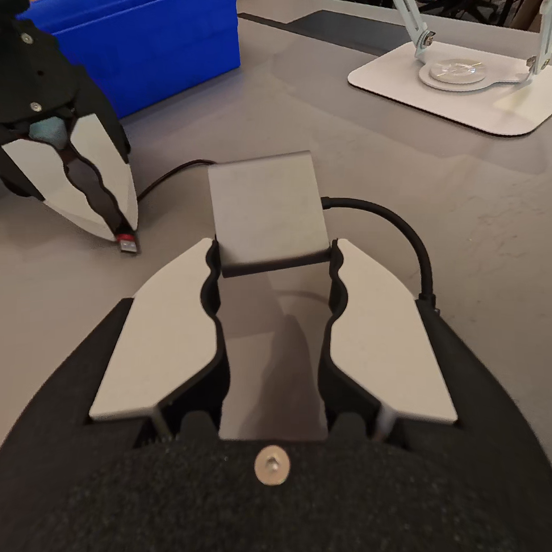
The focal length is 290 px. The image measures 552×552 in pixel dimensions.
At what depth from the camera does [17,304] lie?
0.229 m

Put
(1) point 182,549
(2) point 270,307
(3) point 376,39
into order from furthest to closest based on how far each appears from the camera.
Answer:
1. (3) point 376,39
2. (2) point 270,307
3. (1) point 182,549

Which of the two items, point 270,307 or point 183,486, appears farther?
point 270,307

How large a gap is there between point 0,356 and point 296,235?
0.224 meters

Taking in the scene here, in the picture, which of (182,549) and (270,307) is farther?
(270,307)

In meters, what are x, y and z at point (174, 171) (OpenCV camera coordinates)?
(-0.106, -0.111, 0.301)

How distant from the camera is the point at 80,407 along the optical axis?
2.47 inches

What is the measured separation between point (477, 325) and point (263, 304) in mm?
136

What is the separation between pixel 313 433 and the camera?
6.28 inches

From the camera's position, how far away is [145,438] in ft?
0.201

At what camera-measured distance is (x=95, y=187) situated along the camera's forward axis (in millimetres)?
305

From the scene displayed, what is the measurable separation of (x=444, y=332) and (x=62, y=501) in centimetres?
8.9

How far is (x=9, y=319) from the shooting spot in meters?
0.222

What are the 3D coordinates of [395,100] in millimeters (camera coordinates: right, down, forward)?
(143, -211, 338)

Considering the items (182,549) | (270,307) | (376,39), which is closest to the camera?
(182,549)

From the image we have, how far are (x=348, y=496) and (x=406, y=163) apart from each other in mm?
290

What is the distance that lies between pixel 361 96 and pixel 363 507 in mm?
412

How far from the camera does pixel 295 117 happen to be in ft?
1.119

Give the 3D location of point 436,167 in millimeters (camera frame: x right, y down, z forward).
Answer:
(149, -102, 265)

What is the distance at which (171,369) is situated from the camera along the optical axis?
0.231 feet

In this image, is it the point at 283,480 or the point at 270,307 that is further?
the point at 270,307

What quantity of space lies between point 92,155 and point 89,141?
11mm

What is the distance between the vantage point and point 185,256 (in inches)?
4.31
